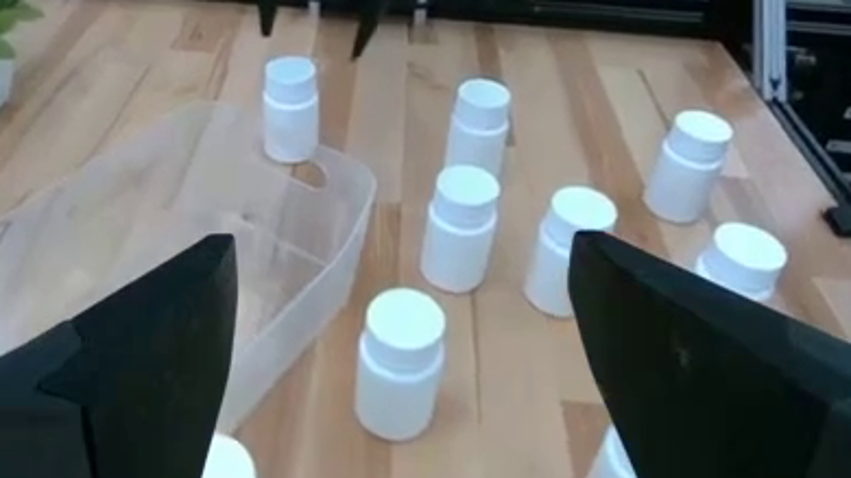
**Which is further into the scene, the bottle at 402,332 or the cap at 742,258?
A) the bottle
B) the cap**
B)

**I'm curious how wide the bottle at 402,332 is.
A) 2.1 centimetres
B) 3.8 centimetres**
B)

